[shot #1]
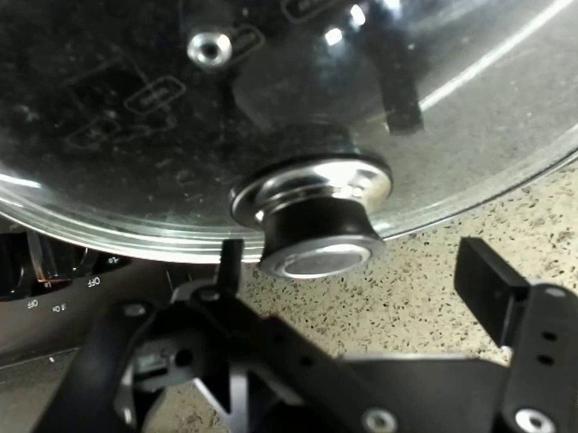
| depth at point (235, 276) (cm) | 13 |
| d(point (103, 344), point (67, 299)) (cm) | 27 |
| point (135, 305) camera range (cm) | 11 |
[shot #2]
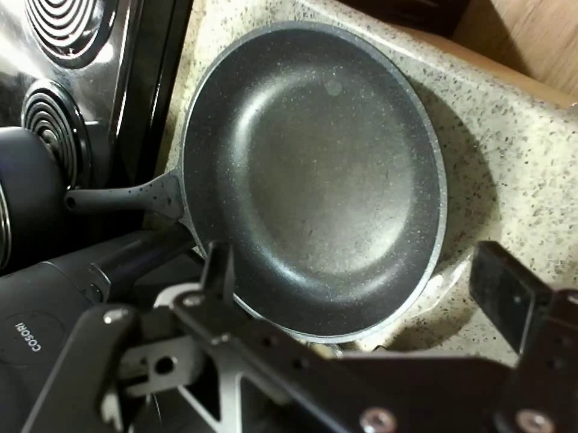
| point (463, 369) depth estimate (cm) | 9 |
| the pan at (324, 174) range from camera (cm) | 41 |
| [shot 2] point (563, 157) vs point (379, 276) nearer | point (563, 157) |
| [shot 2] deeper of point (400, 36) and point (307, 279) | point (307, 279) |
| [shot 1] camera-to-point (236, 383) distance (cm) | 10 |
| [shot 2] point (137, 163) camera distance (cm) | 54 |
